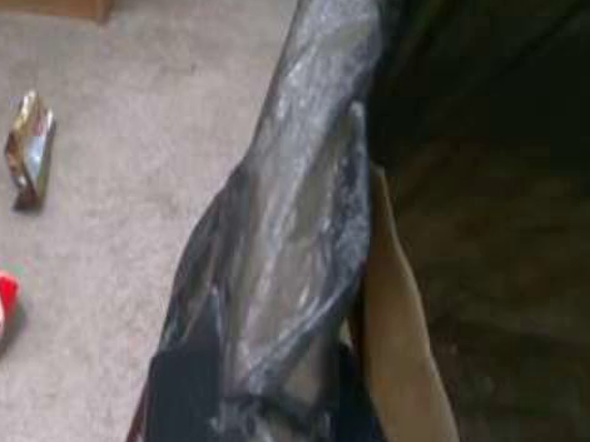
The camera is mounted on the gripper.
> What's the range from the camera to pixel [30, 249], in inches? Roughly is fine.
roughly 29 inches
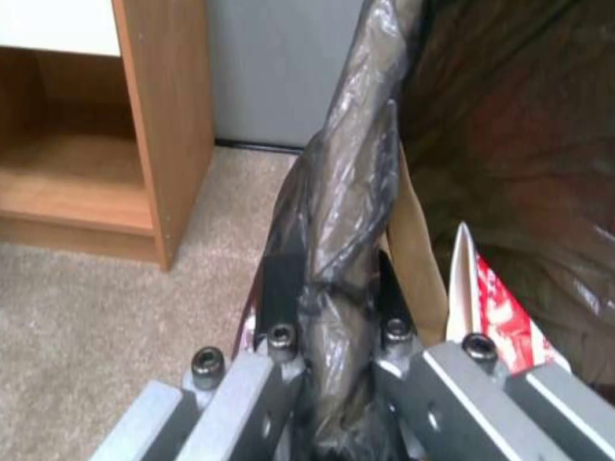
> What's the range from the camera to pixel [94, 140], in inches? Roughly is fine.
roughly 29 inches
